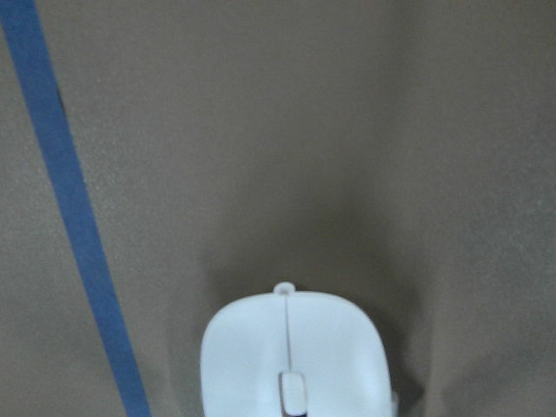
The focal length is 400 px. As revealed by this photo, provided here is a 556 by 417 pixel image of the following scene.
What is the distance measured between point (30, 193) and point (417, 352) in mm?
139

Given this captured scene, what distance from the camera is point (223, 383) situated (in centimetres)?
12.5

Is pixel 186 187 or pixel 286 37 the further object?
pixel 186 187

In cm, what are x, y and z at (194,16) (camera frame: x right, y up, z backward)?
(-2.1, 4.8, -9.9)

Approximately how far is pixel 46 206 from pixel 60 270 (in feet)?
0.078

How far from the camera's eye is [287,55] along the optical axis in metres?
0.102

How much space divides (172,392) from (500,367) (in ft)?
0.406

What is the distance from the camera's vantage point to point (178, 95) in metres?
0.108

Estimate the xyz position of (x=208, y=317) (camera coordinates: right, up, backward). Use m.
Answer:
(-0.024, -0.038, -0.141)

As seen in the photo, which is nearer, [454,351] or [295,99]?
[295,99]

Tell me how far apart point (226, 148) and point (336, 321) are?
0.060 metres

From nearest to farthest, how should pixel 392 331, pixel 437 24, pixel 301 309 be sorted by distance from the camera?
pixel 437 24 < pixel 301 309 < pixel 392 331

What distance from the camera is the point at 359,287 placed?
13.2cm

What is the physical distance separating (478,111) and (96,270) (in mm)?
126

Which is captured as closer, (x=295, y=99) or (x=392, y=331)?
(x=295, y=99)

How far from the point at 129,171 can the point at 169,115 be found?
22 mm

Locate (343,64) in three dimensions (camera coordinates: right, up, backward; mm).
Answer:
(17, 37, -102)

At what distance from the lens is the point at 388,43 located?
0.325ft

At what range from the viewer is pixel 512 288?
0.129 m

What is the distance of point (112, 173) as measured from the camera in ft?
0.392

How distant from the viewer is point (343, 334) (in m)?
0.119

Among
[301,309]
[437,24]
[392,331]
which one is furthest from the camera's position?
[392,331]

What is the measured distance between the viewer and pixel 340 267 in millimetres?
129
